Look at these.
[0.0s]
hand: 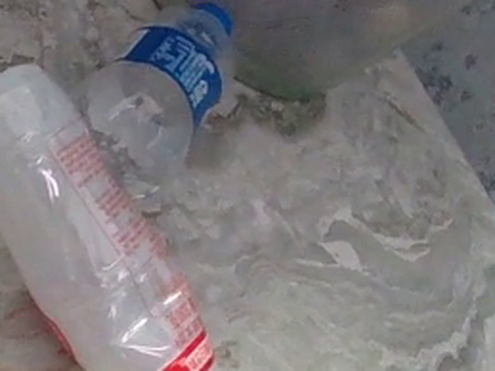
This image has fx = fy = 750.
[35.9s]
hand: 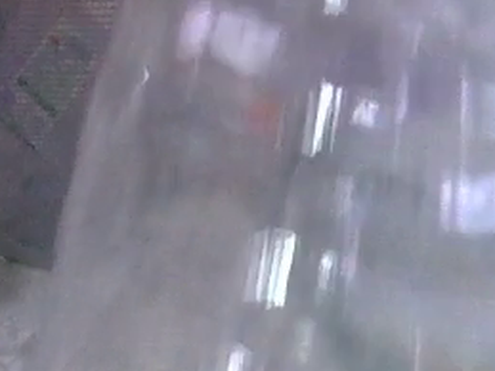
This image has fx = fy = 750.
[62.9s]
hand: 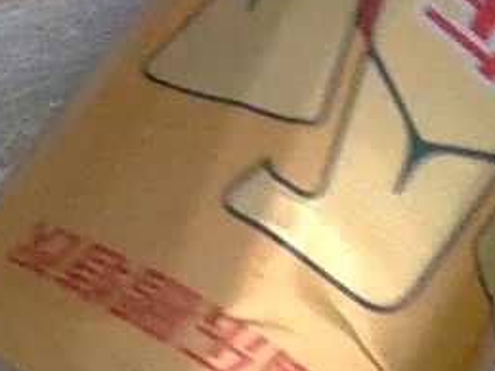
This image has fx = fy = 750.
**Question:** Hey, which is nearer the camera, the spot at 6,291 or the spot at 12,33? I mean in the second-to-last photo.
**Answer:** The spot at 12,33.

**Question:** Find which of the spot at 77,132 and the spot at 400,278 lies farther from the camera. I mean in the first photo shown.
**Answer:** The spot at 400,278.

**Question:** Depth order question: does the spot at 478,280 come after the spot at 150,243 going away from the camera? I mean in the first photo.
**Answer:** Yes.

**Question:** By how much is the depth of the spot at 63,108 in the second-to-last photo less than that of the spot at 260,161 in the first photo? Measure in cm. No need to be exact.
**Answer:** 10 centimetres.

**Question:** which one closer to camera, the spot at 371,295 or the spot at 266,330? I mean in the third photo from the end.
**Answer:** The spot at 266,330.

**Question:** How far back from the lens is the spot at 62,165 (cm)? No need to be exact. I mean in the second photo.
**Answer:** 38 centimetres.

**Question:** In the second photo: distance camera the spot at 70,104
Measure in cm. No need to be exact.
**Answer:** 36 centimetres.

